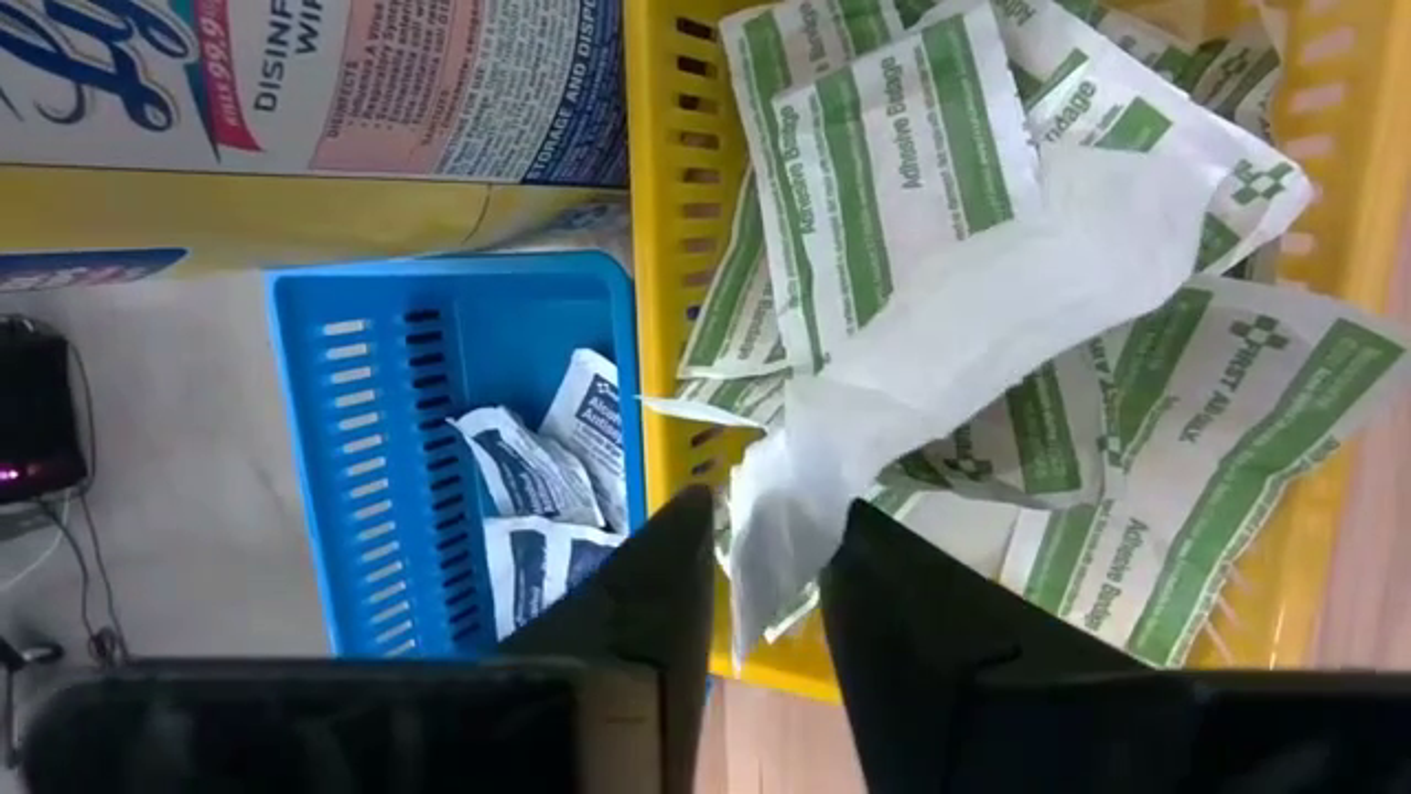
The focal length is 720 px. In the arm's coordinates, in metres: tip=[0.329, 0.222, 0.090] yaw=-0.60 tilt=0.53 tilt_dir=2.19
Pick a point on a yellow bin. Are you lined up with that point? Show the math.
Yellow bin: at (1339, 109)
Where the gripper would land: (776, 527)
Gap right in the picture: about 0.067 m
Gap up in the picture: about 0.060 m
Picture right, in the arm's axes = (cos(yaw), sin(yaw)) = (cos(-0.60), sin(-0.60)) = (0.825, -0.565)
Picture up, in the arm's axes = (-sin(yaw), cos(yaw)) = (0.565, 0.825)
Move = gap right * picture right + gap up * picture up = 0.067 * (0.825, -0.565) + 0.060 * (0.565, 0.825) = (0.089, 0.012) m
New position = tip + move = (0.329, 0.222) + (0.089, 0.012) = (0.418, 0.234) m
Distance to move = sqrt(0.089^2 + 0.012^2) = 0.090 m
Lined up (within 0.02 m)? 0.090 >= 0.02, so no
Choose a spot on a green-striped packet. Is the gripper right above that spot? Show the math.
Green-striped packet: at (733, 345)
Where the gripper would land: (776, 527)
Gap right in the picture: about -0.021 m
Gap up in the picture: about 0.026 m
Picture right, in the arm's axes = (cos(yaw), sin(yaw)) = (cos(-0.60), sin(-0.60)) = (0.825, -0.565)
Picture up, in the arm's axes = (-sin(yaw), cos(yaw)) = (0.565, 0.825)
Move = gap right * picture right + gap up * picture up = -0.021 * (0.825, -0.565) + 0.026 * (0.565, 0.825) = (-0.003, 0.033) m
New position = tip + move = (0.329, 0.222) + (-0.003, 0.033) = (0.326, 0.255) m
Distance to move = sqrt((-0.003)^2 + 0.033^2) = 0.033 m
Lined up (within 0.02 m)? 0.033 >= 0.02, so no
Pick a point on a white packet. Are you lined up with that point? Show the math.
White packet: at (532, 470)
Where the gripper would land: (776, 527)
Gap right in the picture: about -0.116 m
Gap up in the picture: about -0.024 m (measured parallel to the ground, though from here the point appears above the landing spot)
Picture right, in the arm's axes = (cos(yaw), sin(yaw)) = (cos(-0.60), sin(-0.60)) = (0.825, -0.565)
Picture up, in the arm's axes = (-sin(yaw), cos(yaw)) = (0.565, 0.825)
Move = gap right * picture right + gap up * picture up = -0.116 * (0.825, -0.565) + (-0.024) * (0.565, 0.825) = (-0.109, 0.046) m
New position = tip + move = (0.329, 0.222) + (-0.109, 0.046) = (0.220, 0.268) m
Distance to move = sqrt((-0.109)^2 + 0.046^2) = 0.118 m
Lined up (within 0.02 m)? 0.118 >= 0.02, so no
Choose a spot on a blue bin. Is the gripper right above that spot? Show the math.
Blue bin: at (419, 340)
Where the gripper would land: (776, 527)
Gap right in the picture: about -0.147 m
Gap up in the picture: about 0.018 m
Picture right, in the arm's axes = (cos(yaw), sin(yaw)) = (cos(-0.60), sin(-0.60)) = (0.825, -0.565)
Picture up, in the arm's axes = (-sin(yaw), cos(yaw)) = (0.565, 0.825)
Move = gap right * picture right + gap up * picture up = -0.147 * (0.825, -0.565) + 0.018 * (0.565, 0.825) = (-0.111, 0.098) m
New position = tip + move = (0.329, 0.222) + (-0.111, 0.098) = (0.218, 0.320) m
Distance to move = sqrt((-0.111)^2 + 0.098^2) = 0.148 m
Lined up (within 0.02 m)? 0.148 >= 0.02, so no
